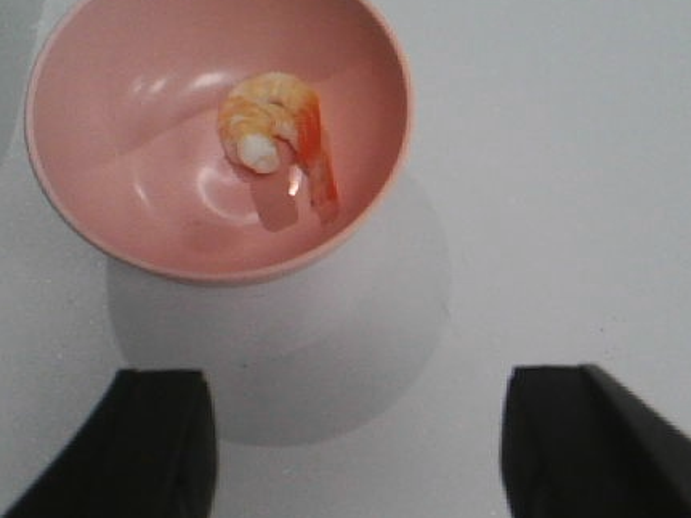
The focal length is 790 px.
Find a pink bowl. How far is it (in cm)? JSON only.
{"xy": [133, 72], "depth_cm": 31.3}
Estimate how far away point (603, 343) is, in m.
0.31
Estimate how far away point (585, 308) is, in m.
0.32
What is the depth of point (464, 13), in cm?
36.9
